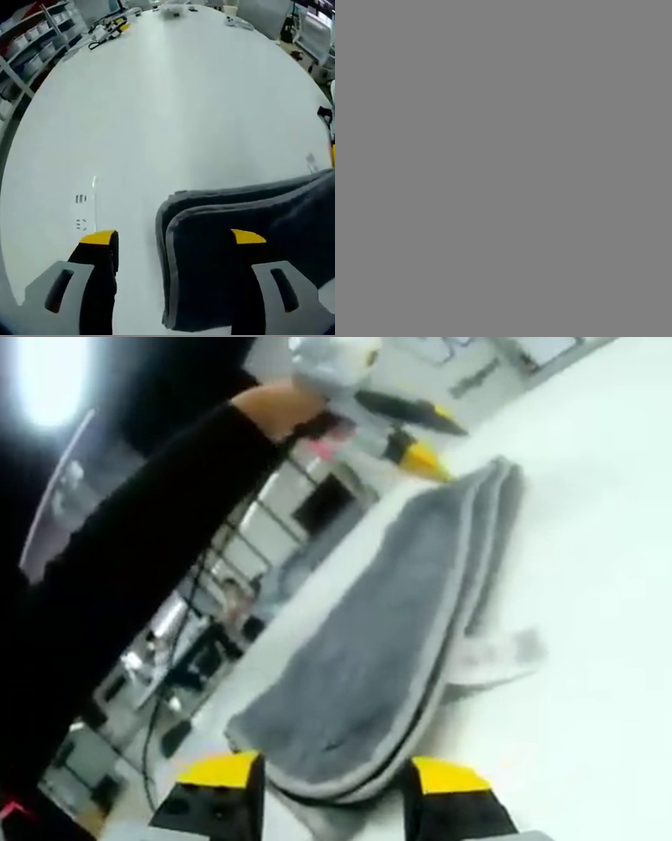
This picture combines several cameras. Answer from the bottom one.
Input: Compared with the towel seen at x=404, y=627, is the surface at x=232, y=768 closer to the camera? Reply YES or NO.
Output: YES
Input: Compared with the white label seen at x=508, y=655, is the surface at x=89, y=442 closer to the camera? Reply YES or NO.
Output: NO
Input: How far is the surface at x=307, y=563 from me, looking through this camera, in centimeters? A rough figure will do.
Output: 247
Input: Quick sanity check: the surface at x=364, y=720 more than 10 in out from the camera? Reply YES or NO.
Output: NO
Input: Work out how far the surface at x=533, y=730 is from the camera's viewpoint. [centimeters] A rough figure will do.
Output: 9
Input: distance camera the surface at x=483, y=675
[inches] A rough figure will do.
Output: 5
